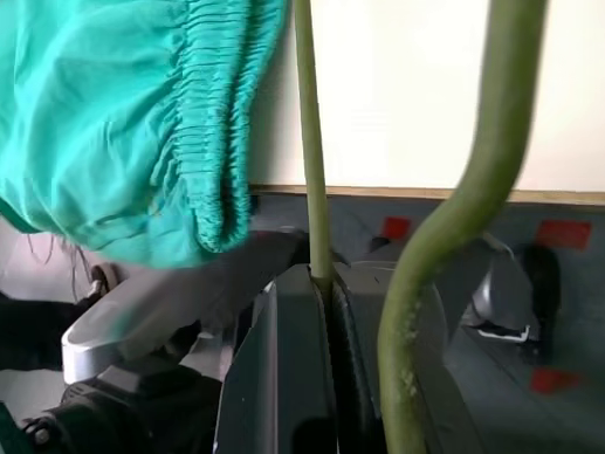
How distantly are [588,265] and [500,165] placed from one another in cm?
77.9

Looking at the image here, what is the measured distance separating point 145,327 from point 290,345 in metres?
0.40

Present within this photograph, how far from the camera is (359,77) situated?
142mm

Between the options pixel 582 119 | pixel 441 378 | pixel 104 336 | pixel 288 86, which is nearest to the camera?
pixel 441 378

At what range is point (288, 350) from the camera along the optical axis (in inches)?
2.56

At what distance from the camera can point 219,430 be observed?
0.194 ft

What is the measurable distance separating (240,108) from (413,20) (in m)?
0.06

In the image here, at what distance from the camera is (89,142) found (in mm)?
185

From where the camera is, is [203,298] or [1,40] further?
[203,298]

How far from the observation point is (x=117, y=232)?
0.23 meters

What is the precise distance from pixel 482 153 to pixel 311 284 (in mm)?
40

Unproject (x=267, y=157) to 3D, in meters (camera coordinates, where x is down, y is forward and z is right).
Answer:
(-0.024, 0.158, -0.012)

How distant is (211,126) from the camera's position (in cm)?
15.0

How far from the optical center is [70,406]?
0.28 metres

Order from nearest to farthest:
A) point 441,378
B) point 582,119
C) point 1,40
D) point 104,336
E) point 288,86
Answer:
point 441,378 < point 582,119 < point 288,86 < point 1,40 < point 104,336

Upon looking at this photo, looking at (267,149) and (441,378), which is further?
(267,149)

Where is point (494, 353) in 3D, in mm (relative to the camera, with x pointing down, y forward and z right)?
(211, 781, 317)

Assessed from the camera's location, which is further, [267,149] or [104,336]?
[104,336]

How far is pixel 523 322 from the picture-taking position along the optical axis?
621mm

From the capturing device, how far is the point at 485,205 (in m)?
0.05

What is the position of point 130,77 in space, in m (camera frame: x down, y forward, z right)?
(-0.058, 0.174, -0.066)

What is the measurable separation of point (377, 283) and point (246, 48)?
0.10 metres

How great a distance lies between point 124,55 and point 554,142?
0.15 m
